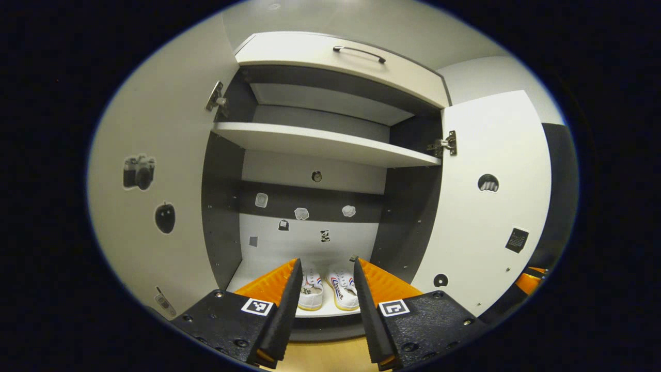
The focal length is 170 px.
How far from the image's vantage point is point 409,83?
26.8cm

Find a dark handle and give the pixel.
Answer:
[358, 51]

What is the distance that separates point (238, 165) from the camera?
423 mm

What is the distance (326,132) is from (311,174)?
0.27 meters

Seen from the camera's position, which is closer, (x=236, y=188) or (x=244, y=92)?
(x=244, y=92)

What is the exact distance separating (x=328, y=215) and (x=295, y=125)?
1.151 feet

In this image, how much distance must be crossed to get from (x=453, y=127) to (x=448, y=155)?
3.21 inches

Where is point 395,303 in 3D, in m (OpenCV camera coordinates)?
(0.038, 0.076, 0.067)

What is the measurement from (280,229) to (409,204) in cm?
41.2

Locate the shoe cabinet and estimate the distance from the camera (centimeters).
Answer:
[319, 142], 30.2 centimeters

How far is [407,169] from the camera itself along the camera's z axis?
46.2 cm

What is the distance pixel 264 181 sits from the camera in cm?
49.3

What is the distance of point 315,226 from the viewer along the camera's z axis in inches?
21.06

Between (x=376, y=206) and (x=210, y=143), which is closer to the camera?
(x=210, y=143)

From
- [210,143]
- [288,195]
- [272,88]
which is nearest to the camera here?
[210,143]

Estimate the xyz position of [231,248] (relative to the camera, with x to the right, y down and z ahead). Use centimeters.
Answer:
(-28.7, 19.9, 38.5)

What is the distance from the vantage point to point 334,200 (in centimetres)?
54.1

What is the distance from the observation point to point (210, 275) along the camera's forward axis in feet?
0.77

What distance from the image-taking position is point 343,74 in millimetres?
258
